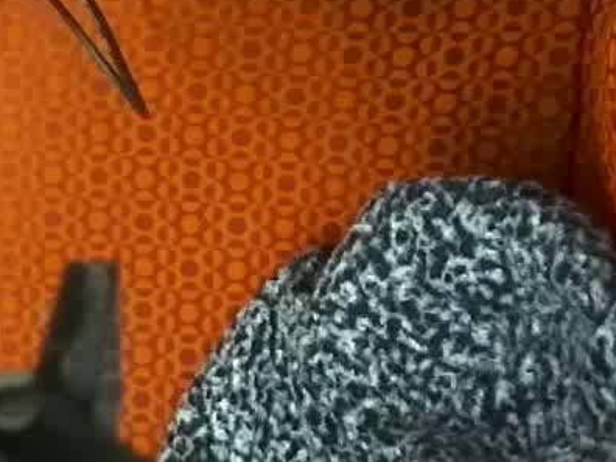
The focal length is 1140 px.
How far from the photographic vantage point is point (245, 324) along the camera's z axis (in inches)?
27.22

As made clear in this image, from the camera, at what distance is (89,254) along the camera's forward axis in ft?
2.381

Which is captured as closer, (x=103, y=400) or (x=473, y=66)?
(x=103, y=400)

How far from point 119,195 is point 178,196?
0.039m

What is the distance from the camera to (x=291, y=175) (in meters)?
0.691

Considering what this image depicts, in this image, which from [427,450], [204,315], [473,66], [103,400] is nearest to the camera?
[103,400]

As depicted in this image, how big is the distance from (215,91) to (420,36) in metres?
0.126

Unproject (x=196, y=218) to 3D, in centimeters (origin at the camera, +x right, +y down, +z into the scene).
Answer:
(-7.0, -0.8, 70.8)

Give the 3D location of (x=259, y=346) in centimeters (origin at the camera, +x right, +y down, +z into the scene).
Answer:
(-3.0, 6.8, 68.1)

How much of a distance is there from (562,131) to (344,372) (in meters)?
0.196

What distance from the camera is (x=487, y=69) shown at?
660 mm

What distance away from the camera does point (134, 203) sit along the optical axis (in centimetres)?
71.2

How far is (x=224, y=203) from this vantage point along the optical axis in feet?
2.306

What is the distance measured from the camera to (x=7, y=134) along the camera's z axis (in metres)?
0.718

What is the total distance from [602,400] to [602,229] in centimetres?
7.7

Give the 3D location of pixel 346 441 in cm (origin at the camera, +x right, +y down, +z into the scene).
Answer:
(1.9, 10.9, 61.1)

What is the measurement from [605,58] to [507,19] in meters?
0.167

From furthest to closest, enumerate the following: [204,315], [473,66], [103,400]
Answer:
[204,315], [473,66], [103,400]

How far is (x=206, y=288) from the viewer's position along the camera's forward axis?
71.9cm

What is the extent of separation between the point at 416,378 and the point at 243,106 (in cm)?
20.7

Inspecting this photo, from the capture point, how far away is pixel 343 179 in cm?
68.7

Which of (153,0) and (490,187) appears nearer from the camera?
(490,187)

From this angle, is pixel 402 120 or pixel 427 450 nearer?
pixel 427 450
